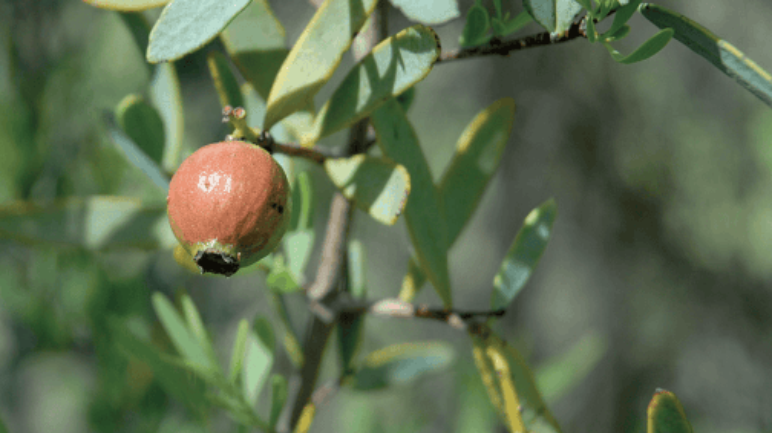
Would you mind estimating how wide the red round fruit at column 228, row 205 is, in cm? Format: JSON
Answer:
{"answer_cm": 1.9}
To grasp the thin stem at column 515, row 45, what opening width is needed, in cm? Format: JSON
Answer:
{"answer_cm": 0.2}
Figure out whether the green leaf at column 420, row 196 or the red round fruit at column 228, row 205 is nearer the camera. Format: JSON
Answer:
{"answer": "red round fruit"}
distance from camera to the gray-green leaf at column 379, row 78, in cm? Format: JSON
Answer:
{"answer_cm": 15.0}
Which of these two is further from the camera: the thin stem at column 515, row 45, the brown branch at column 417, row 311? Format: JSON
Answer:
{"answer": "brown branch"}
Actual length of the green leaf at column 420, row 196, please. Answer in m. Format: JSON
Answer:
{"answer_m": 0.039}
